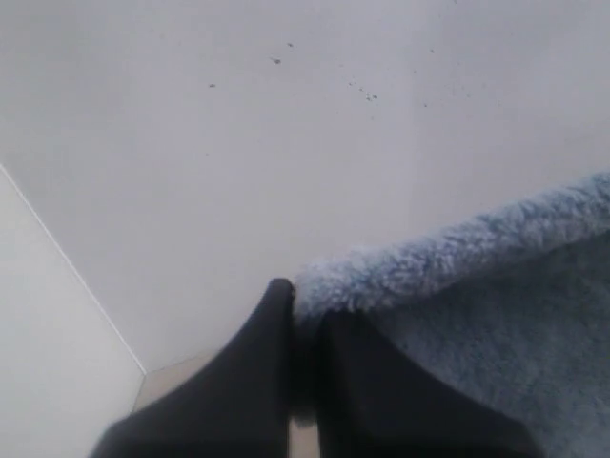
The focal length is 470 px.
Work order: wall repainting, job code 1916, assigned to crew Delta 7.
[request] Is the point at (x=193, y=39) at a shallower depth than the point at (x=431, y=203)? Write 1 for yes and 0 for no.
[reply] 1
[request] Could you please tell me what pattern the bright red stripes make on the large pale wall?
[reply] There are no red stripes on the pale wall, only a few small dark marks.
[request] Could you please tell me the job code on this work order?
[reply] Job code 1916
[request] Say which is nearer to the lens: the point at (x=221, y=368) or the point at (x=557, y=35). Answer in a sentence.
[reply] Of the point at (x=221, y=368) and the point at (x=557, y=35), the lower depth value goes to the point at (x=221, y=368).
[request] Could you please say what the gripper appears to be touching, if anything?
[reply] Apparently a fuzzy, blue-grey fabric
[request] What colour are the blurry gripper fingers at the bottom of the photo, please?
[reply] The gripper fingers look black.
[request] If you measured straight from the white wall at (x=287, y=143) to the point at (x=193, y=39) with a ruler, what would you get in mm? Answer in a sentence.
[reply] The estimated distance from the point at (x=193, y=39) to the white wall at (x=287, y=143) is 184 mm.
